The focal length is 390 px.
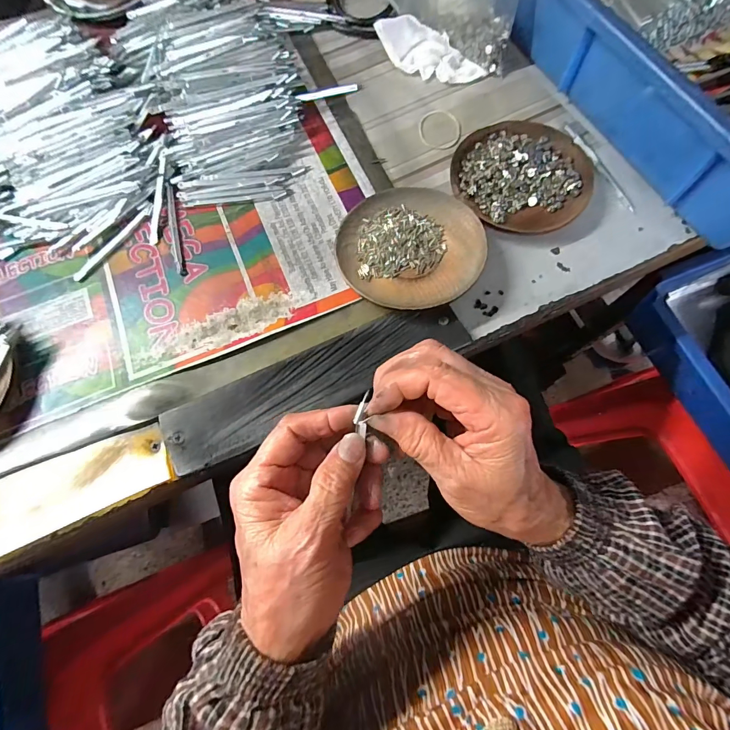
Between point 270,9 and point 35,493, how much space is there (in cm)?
47.7

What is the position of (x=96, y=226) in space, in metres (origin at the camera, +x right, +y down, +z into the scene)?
(-0.230, -0.118, 0.333)

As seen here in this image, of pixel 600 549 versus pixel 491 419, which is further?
pixel 600 549

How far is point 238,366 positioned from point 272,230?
4.96 inches

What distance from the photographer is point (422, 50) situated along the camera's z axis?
0.378 metres

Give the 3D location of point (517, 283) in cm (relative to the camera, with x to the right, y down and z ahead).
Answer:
(12.4, -6.6, 31.5)

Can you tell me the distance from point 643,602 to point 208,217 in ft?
1.369

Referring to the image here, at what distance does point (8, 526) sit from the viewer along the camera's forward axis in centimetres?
25.9

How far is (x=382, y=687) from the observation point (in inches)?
10.10

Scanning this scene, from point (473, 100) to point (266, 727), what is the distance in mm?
493

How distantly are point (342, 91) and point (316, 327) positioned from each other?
0.258m

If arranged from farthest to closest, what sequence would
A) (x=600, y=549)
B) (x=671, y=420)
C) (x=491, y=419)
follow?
(x=671, y=420) > (x=600, y=549) > (x=491, y=419)

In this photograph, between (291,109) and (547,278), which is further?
(291,109)

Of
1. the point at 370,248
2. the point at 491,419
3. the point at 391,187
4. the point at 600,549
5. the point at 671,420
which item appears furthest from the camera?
the point at 671,420

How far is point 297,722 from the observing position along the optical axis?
0.192 metres

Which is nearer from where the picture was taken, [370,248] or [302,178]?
[370,248]

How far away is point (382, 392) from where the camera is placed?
19.7 centimetres

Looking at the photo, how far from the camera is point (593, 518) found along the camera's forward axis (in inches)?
8.71

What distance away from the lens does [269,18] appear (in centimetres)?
38.6

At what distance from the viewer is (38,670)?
0.369m

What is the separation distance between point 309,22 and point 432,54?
138mm

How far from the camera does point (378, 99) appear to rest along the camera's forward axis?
1.252 feet

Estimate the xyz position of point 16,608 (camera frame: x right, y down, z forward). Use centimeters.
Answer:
(-31.4, 22.0, 35.0)
